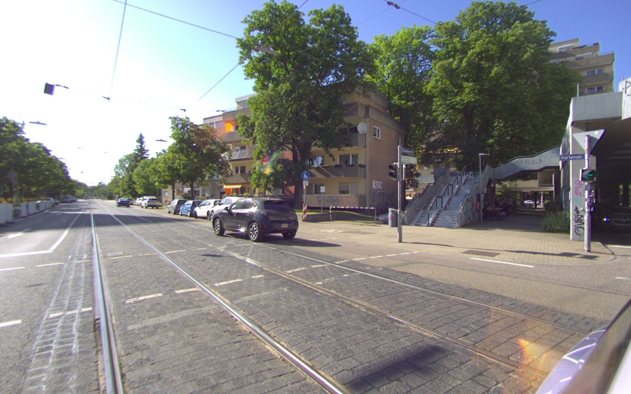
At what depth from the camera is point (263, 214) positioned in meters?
11.2

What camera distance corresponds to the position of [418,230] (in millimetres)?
15643

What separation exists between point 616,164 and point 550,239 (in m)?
28.2

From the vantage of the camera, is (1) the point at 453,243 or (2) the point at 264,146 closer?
(1) the point at 453,243

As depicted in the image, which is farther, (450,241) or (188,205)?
(188,205)

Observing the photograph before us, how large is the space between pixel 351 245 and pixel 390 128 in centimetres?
2654

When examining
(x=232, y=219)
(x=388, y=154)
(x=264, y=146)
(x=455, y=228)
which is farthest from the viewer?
(x=388, y=154)

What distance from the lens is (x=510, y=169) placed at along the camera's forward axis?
97.3 ft

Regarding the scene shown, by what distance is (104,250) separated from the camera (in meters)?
8.67

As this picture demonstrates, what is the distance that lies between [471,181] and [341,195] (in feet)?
36.3

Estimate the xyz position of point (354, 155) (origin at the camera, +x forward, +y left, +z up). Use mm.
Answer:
(38089, -4567, 4661)

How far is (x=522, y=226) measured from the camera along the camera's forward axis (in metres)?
18.5

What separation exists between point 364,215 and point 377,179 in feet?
20.7

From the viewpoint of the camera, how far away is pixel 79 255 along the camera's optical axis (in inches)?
318

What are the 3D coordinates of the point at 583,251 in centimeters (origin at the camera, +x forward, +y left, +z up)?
(1044, -844, -164)

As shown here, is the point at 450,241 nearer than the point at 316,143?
Yes

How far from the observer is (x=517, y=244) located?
11.5 metres

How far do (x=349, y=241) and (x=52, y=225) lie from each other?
49.7 ft

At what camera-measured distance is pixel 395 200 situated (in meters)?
36.2

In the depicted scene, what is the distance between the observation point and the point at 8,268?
654cm

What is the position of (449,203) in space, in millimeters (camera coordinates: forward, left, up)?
(22733, -9201, -440)

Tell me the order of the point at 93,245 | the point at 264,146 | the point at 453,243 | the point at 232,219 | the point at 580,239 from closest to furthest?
the point at 93,245 → the point at 453,243 → the point at 232,219 → the point at 580,239 → the point at 264,146

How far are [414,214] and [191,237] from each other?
14.4 metres
